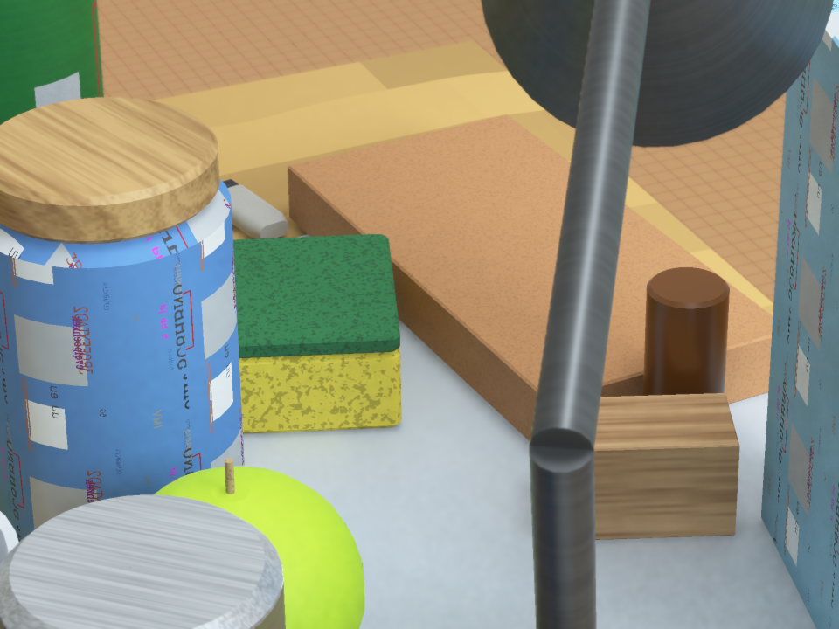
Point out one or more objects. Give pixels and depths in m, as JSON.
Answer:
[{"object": "block", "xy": [665, 466], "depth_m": 0.840}]

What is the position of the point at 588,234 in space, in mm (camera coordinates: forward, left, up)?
(537, -33, 16)

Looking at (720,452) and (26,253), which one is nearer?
(26,253)

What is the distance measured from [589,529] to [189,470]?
311 millimetres

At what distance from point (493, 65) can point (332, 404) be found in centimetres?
30.6

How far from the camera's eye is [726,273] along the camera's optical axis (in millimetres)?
1007

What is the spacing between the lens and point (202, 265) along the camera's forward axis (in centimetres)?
79.0

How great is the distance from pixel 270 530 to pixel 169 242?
3.60 inches

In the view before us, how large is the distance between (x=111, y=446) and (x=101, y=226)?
7.0 centimetres

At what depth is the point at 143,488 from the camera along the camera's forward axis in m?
0.811

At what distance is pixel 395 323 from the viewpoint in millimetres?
900

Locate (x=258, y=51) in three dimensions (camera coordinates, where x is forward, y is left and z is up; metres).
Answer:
(2.867, 0.167, 0.273)

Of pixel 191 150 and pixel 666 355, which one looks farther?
pixel 666 355

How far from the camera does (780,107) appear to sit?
273.3 centimetres

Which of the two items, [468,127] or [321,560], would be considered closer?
[321,560]

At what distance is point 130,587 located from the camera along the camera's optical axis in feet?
2.035

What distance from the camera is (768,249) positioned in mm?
2473

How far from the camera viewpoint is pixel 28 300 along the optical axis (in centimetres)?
78.3
